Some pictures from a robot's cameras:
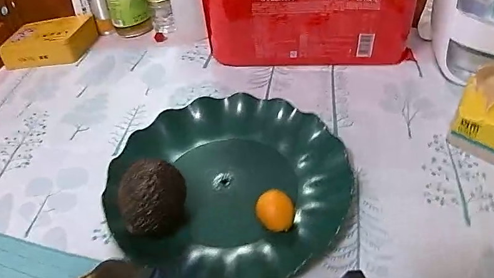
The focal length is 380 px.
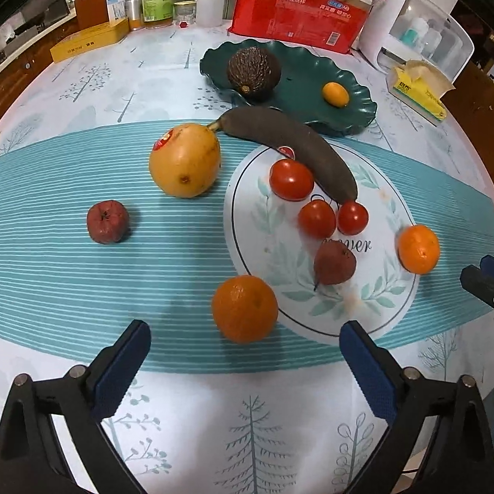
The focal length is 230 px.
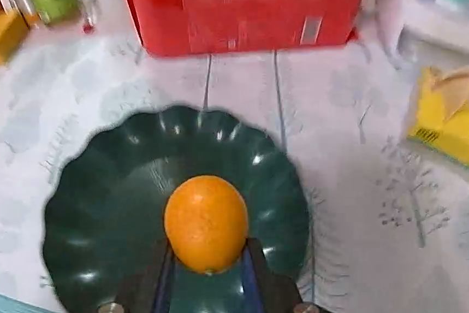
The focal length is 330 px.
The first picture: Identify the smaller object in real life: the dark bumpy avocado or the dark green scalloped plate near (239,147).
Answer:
The dark bumpy avocado.
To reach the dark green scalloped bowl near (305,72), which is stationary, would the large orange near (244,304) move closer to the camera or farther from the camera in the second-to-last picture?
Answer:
Farther.
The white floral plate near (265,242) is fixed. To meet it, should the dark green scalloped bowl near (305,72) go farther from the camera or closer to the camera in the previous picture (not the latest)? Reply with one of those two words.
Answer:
Closer.
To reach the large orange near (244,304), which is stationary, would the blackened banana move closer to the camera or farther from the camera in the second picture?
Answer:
Closer.
